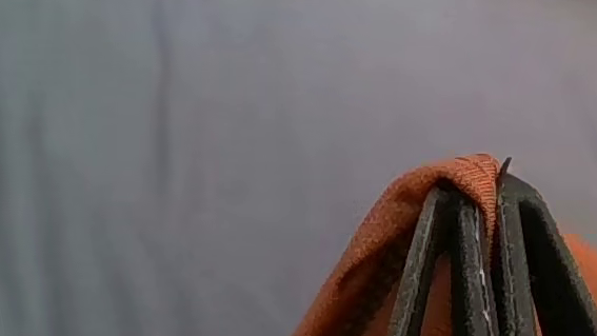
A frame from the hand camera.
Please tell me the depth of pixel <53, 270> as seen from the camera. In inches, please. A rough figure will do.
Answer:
16 in
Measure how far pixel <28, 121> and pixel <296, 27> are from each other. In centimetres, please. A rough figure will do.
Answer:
22 cm
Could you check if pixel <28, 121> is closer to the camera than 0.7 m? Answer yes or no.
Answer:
yes
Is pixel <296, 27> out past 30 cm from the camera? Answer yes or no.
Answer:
yes
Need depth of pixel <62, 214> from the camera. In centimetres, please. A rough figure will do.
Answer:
43 cm
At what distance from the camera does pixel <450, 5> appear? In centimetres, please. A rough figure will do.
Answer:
67 cm
